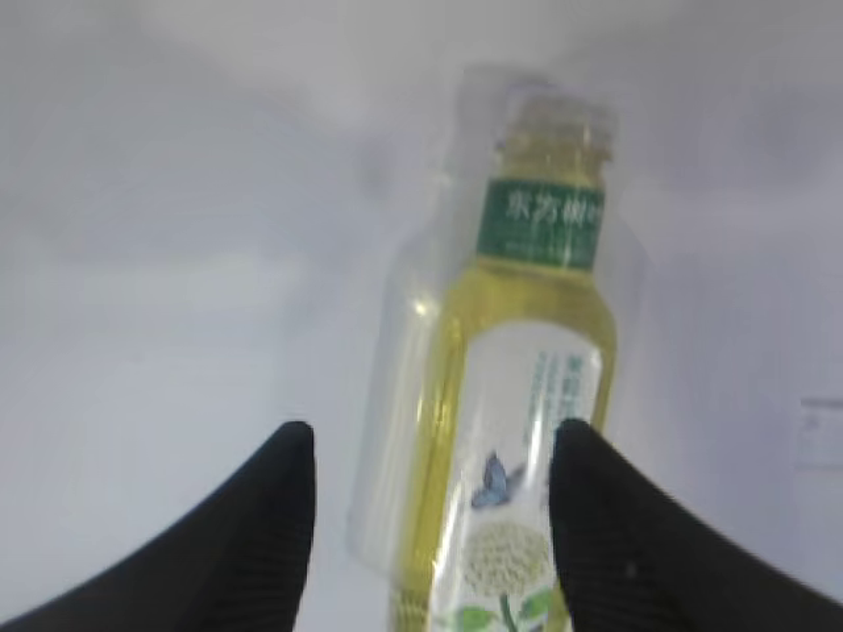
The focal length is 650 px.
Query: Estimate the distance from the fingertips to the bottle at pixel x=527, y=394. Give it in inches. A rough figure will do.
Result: 3
